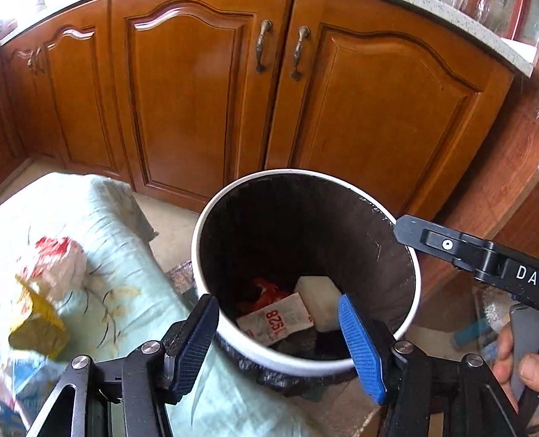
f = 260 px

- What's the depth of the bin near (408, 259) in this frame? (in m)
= 0.220
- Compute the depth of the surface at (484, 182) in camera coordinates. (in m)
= 0.451
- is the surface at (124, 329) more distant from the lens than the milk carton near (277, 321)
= No.
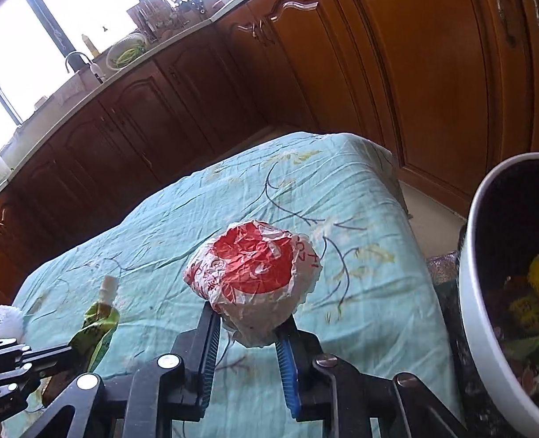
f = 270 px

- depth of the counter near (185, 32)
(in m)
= 1.108
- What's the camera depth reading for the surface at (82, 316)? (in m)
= 0.267
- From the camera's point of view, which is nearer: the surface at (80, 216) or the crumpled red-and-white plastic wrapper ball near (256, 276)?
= crumpled red-and-white plastic wrapper ball near (256, 276)
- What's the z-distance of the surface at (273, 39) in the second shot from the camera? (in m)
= 0.860
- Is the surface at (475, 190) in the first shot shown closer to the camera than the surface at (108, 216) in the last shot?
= Yes.
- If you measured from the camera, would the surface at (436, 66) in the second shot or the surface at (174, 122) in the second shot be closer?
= surface at (436, 66) in the second shot
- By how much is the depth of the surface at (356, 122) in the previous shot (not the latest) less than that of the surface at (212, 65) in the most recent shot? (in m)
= 0.773
